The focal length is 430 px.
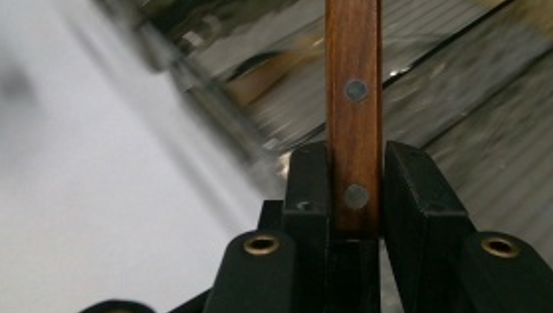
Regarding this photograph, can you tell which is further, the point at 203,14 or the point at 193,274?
the point at 203,14

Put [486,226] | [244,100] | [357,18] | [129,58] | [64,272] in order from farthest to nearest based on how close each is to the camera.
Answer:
[129,58]
[244,100]
[64,272]
[486,226]
[357,18]

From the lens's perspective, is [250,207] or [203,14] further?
[203,14]

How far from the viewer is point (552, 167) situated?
0.780ft

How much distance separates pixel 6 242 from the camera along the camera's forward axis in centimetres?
27.2

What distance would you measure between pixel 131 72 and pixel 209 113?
12.4cm

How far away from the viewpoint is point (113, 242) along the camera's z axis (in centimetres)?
25.8

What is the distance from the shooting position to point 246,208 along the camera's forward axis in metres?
0.257

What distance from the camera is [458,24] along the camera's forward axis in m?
0.327

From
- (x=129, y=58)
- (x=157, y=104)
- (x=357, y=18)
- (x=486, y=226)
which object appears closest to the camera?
(x=357, y=18)

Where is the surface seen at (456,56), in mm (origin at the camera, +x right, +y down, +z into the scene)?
(96, -53, 220)

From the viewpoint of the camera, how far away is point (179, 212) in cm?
26.3

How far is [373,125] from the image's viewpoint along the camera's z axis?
0.089 meters

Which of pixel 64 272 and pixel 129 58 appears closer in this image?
pixel 64 272

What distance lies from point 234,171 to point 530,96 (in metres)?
0.177

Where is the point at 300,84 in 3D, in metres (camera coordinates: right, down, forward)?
(0.018, -0.053, 0.314)

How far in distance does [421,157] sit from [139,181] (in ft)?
0.750

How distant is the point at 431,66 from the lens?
0.209 meters

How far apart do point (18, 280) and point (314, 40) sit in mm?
252

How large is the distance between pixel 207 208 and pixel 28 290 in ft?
0.342

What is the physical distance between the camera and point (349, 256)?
84 mm

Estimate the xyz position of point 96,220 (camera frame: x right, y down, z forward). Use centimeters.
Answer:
(-10.8, 3.9, 27.0)
